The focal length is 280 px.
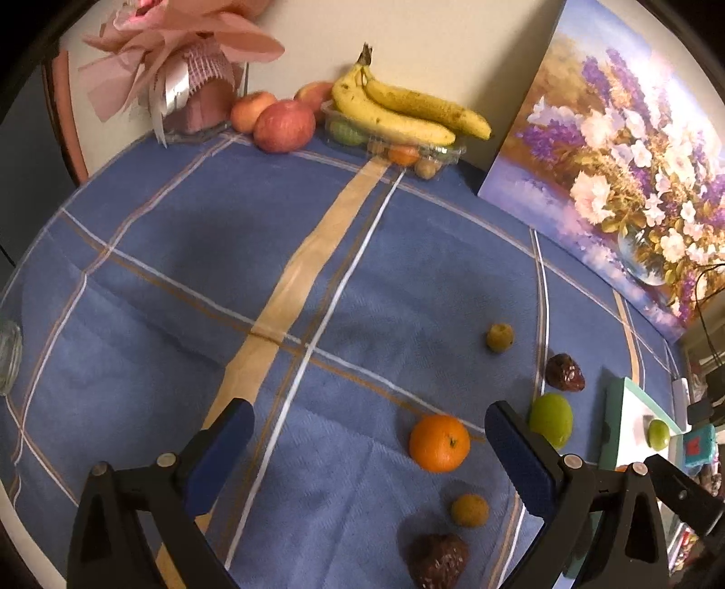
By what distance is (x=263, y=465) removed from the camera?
0.144 metres

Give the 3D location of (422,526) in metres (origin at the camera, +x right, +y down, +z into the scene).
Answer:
(0.037, 0.137, 0.144)

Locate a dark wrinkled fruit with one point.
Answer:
(438, 560)

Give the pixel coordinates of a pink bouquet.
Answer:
(181, 59)

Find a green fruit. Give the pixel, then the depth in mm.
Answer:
(552, 419), 168 mm

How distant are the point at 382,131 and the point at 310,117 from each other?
9.0 centimetres

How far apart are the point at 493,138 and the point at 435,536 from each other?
485mm

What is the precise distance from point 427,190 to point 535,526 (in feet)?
1.204

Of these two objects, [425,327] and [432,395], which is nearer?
[432,395]

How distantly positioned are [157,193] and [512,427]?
1.194 feet

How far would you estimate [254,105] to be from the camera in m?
0.256

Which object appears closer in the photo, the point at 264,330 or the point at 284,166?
the point at 264,330

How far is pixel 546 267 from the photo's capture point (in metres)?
0.291

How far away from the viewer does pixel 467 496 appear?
0.486 feet

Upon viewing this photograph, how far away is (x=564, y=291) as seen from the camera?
0.280m

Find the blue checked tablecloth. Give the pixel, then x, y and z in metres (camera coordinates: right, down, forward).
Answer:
(190, 254), at (-0.149, -0.054, 0.198)

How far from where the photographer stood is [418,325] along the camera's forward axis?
0.212 metres

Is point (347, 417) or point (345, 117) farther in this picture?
point (345, 117)

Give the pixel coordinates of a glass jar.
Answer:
(9, 358)

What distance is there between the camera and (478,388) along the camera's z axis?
0.652 ft

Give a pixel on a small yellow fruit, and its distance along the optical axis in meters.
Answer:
(500, 336), 0.209 meters

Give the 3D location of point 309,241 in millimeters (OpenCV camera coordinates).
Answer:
(-49, -65, 227)

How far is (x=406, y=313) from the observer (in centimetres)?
21.5
